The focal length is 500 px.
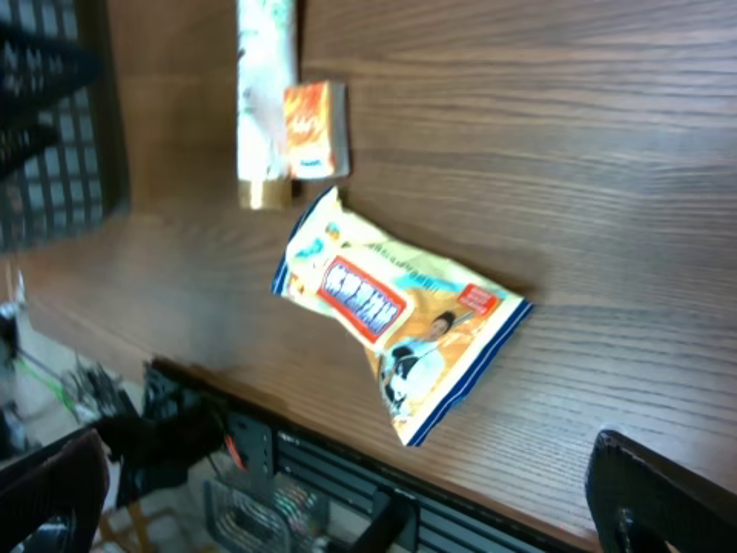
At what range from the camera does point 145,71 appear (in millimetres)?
553

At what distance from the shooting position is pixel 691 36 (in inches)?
11.17

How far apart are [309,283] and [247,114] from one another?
0.151 metres

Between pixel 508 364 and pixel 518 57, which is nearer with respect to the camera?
pixel 518 57

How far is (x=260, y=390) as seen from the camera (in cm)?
56.9

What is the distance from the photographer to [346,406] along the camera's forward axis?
499 mm

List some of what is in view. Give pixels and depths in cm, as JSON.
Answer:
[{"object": "white Pantene tube", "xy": [264, 92], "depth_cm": 41.3}, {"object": "small orange sachet", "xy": [315, 129], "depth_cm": 40.2}, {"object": "snack bag", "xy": [403, 315], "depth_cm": 37.1}]

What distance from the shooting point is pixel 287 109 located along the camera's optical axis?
1.375 feet

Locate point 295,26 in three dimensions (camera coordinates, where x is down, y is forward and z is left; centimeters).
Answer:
(-20.9, 41.3, 6.2)

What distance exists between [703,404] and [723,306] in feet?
0.215

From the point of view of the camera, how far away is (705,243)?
0.304 meters

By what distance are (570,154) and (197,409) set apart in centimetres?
47.2

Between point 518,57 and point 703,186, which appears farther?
point 518,57

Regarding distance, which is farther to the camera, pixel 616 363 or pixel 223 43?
pixel 223 43

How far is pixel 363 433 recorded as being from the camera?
0.495 m

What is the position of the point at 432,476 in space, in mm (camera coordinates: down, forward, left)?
(184, 459, -58)

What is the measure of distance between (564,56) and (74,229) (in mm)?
535

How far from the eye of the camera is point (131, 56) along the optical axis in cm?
56.1
